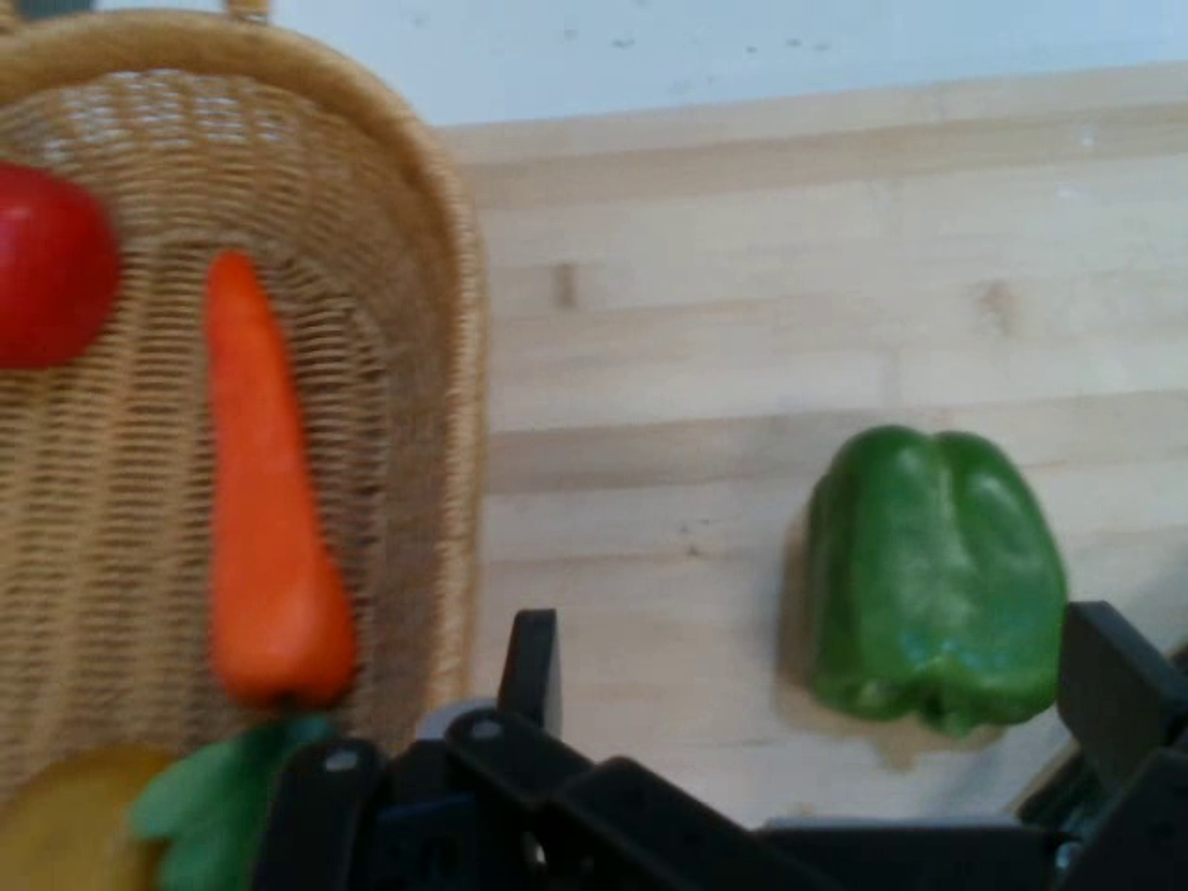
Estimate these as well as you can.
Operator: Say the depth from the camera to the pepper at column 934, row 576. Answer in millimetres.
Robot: Around 305 millimetres.
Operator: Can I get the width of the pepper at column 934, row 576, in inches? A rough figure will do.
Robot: 3 inches or so.
